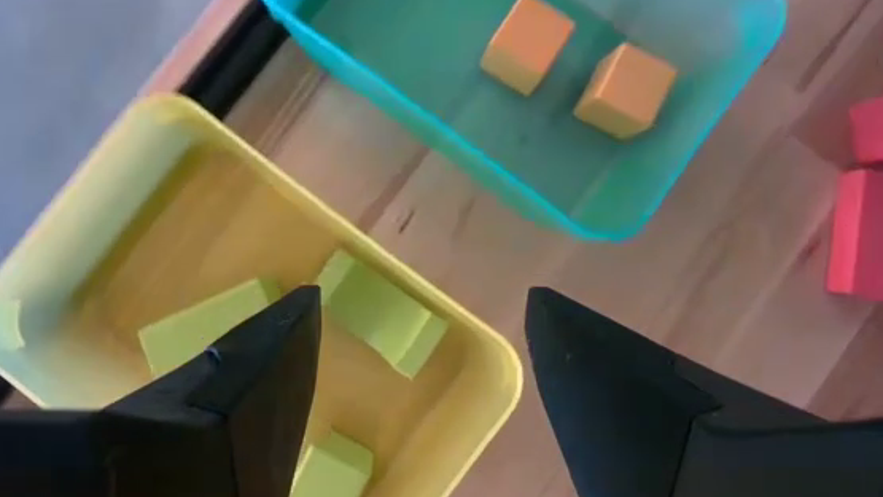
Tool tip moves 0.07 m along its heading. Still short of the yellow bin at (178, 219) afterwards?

Yes

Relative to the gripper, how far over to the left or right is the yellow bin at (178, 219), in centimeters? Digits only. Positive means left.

11.5

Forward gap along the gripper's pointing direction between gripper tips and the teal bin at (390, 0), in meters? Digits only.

0.193

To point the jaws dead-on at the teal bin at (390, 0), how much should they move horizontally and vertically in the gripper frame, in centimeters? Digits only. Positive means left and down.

0.8, -7.3

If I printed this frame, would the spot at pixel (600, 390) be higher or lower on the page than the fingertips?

Lower

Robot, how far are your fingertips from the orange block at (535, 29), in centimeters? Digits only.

17.5

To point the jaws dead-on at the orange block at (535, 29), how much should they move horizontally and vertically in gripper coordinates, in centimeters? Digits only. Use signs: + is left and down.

-5.8, -5.8

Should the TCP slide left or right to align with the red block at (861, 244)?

right

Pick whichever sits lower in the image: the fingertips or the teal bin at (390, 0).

The fingertips

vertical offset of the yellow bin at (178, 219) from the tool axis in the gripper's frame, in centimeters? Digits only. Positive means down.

3.1

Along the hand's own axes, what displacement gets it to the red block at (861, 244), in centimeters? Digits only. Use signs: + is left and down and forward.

-21.5, 3.7, 12.8

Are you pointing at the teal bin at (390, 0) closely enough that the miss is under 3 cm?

No

